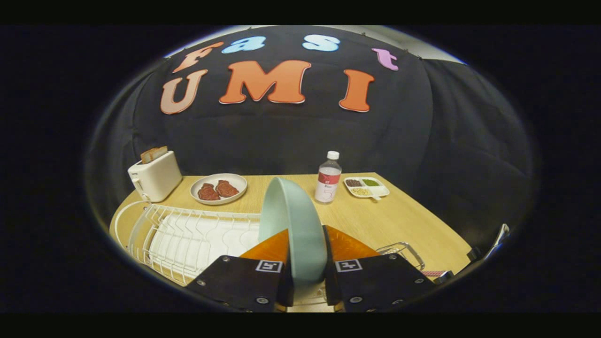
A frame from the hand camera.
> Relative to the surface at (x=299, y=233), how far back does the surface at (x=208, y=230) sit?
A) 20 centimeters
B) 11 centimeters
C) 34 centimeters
A
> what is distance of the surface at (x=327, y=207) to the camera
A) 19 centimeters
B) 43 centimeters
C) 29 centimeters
B
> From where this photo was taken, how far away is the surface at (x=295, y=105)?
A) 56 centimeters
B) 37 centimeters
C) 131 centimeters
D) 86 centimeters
A
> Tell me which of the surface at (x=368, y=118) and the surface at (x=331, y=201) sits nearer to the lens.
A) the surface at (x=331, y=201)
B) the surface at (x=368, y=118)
A
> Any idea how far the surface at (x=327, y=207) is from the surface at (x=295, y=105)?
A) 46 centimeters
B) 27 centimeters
A
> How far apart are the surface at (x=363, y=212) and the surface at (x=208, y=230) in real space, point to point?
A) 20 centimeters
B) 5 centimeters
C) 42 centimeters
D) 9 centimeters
C
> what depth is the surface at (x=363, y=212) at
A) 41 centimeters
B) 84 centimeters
A
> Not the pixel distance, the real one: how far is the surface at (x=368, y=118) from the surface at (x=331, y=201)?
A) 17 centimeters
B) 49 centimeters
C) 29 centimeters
B
